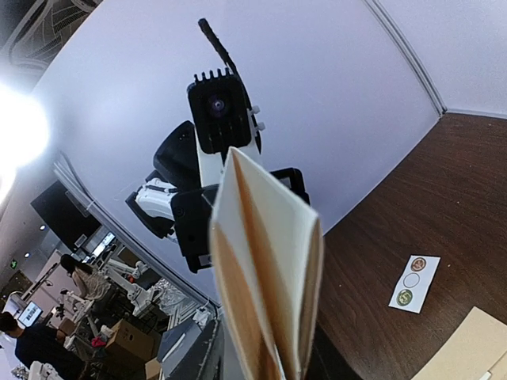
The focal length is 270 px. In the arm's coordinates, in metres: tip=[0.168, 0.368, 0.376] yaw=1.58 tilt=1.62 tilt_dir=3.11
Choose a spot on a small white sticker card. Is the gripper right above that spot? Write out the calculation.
Small white sticker card: at (410, 290)
Going straight down, the gripper lands: below the image
Offset right in the image ≈ 0.052 m
Offset up in the image ≈ 0.250 m
Image right, in the arm's axes = (cos(yaw), sin(yaw)) = (cos(1.58), sin(1.58)) = (-0.009, 1.000)
Image up, in the arm's axes = (-sin(yaw), cos(yaw)) = (-1.000, -0.009)
Move = offset right × image right + offset up × image up = 0.052 × (-0.009, 1.000) + 0.250 × (-1.000, -0.009) = (-0.250, 0.050) m
New position = tip + move = (0.168, 0.368) + (-0.250, 0.050) = (-0.082, 0.418) m
Distance to move = √((-0.250)² + 0.050²) = 0.255 m
Lined up (within 0.02 m)? 0.255 ≥ 0.02, so no
